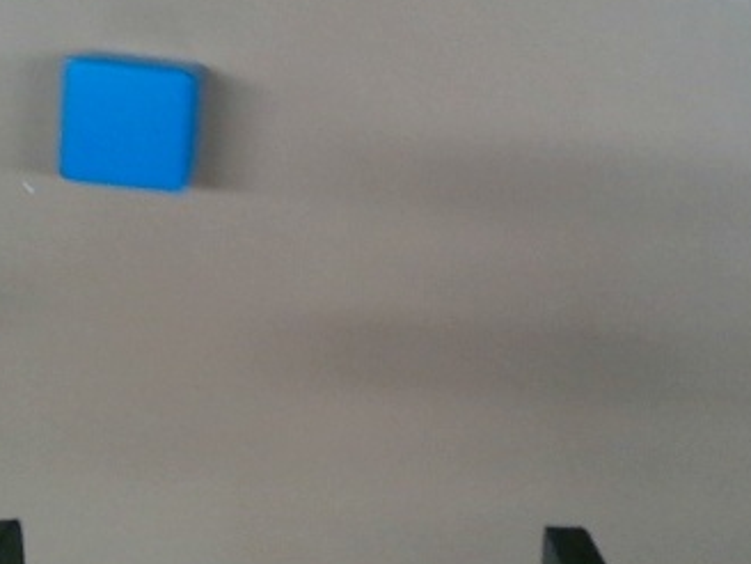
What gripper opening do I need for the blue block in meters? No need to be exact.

about 0.05 m

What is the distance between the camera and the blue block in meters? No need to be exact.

about 0.35 m

